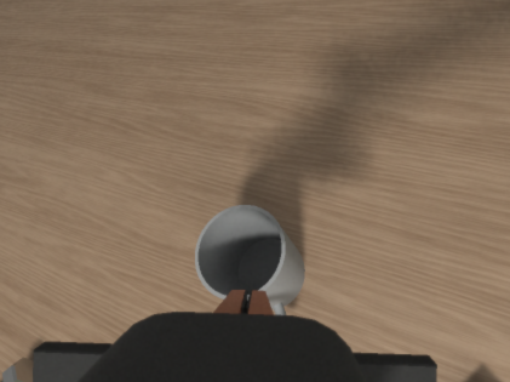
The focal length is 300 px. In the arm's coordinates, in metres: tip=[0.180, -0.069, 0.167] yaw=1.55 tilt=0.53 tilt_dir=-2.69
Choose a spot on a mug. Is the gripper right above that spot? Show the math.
Mug: at (248, 256)
Spot straight below the gripper: (298, 314)
Gap right in the image ≈ -0.055 m
Gap up in the image ≈ 0.059 m
Image right, in the arm's axes = (cos(yaw), sin(yaw)) = (cos(1.55), sin(1.55)) = (0.021, 1.000)
Image up, in the arm's axes = (-sin(yaw), cos(yaw)) = (-1.000, 0.021)
Move = gap right · image right + gap up · image up = -0.055 · (0.021, 1.000) + 0.059 · (-1.000, 0.021) = (-0.060, -0.054) m
Goal = tip + move = (0.180, -0.069) + (-0.060, -0.054) = (0.120, -0.123) m
Length of the move = √((-0.060)² + (-0.054)²) = 0.081 m
Lined up (within 0.02 m)? 0.081 ≥ 0.02, so no
